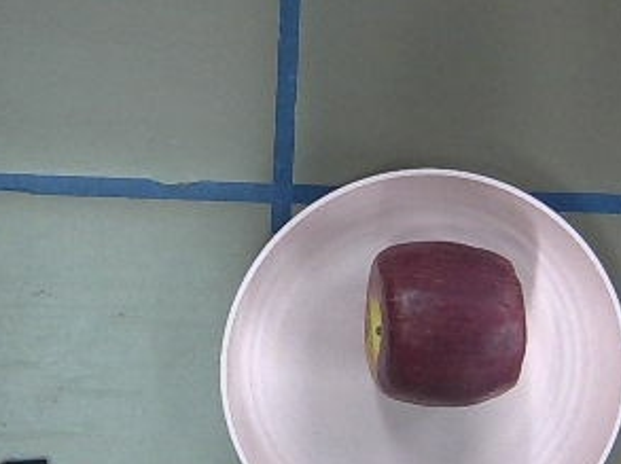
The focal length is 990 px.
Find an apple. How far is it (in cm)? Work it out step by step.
Location: (446, 333)
Edges: (446, 242), (446, 405)
Apparent size = 405 - 242 = 163 px
Real size ≈ 7.1 cm
Depth = focal length × real size / apparent size = 990 × 7.1 / 163 = 43.1 cm
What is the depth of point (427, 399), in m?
0.431
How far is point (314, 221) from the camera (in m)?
0.465
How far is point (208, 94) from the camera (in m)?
0.479
